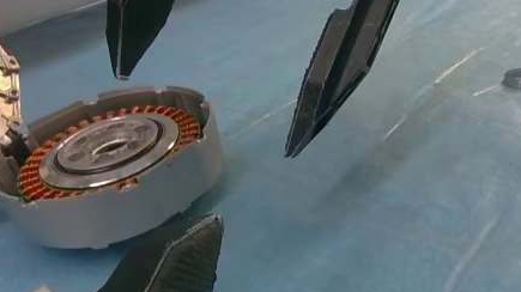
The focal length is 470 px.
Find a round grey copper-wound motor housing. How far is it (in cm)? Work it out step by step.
Pixel: (123, 172)
Edges: (3, 206), (217, 129)
Span in the image = sqrt((217 - 3)^2 + (206 - 129)^2) = 227 px
Physical span ≈ 8.8 cm
Depth = focal length * physical span / span in the image = 470 * 8.8 / 227 = 18.2 cm
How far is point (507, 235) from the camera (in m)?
0.170
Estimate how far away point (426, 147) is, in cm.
22.2
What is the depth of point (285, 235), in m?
0.185
